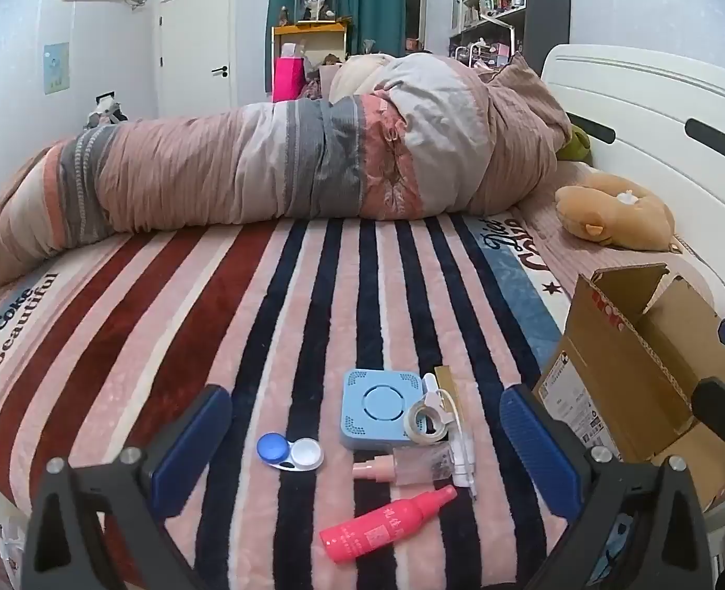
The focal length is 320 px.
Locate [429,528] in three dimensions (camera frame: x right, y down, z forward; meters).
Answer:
(0.056, 0.198, 0.215)

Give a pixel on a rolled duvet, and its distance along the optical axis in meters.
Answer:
(285,164), 0.544 meters

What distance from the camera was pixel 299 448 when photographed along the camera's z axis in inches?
10.40

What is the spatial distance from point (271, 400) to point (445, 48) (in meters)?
3.103

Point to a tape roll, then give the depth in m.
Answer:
(426, 422), 0.279 m

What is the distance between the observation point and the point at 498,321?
16.84 inches

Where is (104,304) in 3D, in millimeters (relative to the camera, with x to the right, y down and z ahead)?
(-434, 17, 409)

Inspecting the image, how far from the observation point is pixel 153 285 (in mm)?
458

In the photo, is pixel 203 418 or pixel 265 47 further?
pixel 265 47

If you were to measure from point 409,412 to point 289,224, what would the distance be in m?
0.484

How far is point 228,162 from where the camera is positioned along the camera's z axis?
0.526 m

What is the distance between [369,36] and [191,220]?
2.569m

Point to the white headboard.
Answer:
(680,112)

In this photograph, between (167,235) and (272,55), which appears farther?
(272,55)

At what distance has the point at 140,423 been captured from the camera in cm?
26.8

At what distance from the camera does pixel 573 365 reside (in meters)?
0.241

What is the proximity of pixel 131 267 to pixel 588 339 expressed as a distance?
695 millimetres

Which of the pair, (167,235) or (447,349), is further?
(167,235)

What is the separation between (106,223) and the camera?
1.794 feet

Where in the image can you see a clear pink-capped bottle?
(404, 467)

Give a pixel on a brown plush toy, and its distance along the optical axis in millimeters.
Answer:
(616, 211), 433 millimeters

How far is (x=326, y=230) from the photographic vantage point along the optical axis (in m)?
0.627

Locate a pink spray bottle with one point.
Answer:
(387, 522)
